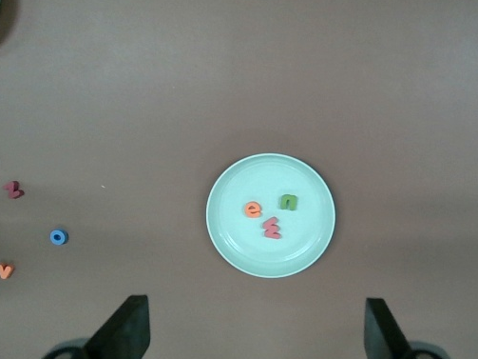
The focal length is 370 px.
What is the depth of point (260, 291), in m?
0.611
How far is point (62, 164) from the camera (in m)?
0.584
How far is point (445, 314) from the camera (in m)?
0.608
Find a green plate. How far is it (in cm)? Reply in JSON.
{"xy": [227, 247], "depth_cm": 58.6}
